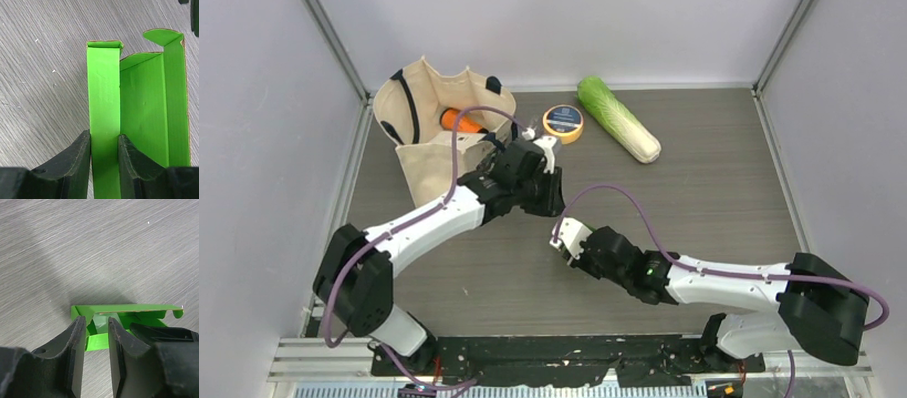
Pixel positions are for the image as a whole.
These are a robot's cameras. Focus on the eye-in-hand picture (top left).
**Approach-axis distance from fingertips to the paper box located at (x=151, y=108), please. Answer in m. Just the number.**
0.027

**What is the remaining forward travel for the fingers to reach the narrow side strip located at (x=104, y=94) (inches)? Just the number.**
0.5

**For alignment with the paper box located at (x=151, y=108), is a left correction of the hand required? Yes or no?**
no

